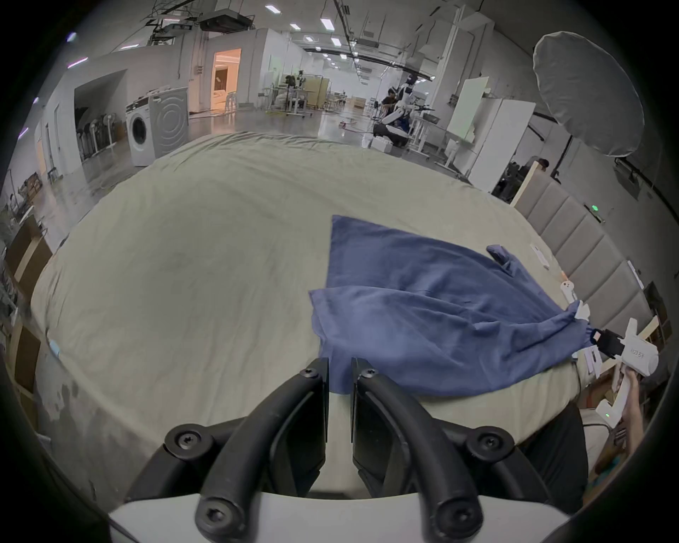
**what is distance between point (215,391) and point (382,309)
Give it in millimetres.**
217 millimeters.

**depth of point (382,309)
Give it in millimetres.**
250 millimeters.

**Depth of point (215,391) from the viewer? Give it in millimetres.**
156 millimeters.

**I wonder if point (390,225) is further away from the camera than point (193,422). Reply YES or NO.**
YES.

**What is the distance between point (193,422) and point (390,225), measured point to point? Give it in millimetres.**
457 millimeters.

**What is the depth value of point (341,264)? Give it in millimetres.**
304 millimeters.

